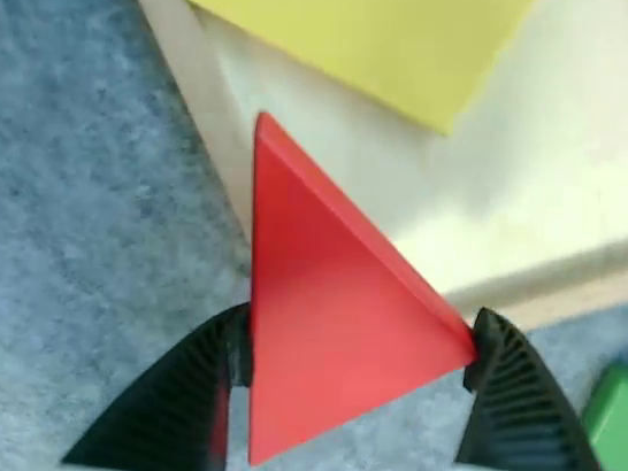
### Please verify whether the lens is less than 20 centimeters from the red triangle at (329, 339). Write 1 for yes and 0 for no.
1

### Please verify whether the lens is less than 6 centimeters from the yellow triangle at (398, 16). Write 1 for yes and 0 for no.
0

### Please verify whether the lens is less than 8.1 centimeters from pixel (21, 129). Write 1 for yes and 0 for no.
0

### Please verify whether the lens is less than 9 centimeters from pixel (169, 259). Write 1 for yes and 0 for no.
0

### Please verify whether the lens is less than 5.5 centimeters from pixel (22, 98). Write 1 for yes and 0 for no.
0

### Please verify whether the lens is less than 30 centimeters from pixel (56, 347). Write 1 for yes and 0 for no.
1

